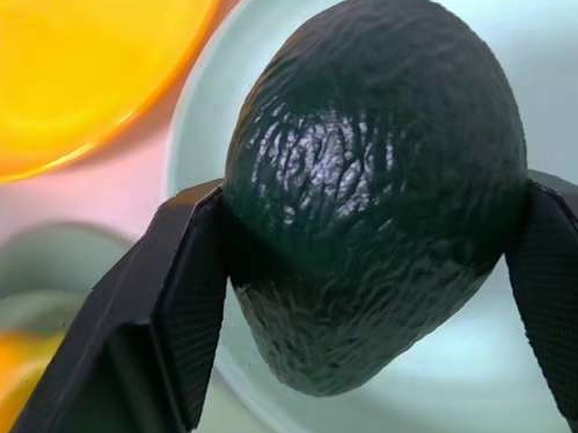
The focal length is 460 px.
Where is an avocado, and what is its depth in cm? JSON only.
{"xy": [374, 180], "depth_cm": 7.0}
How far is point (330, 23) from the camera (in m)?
0.083
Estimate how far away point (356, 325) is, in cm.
7.6
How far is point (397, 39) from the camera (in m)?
0.078
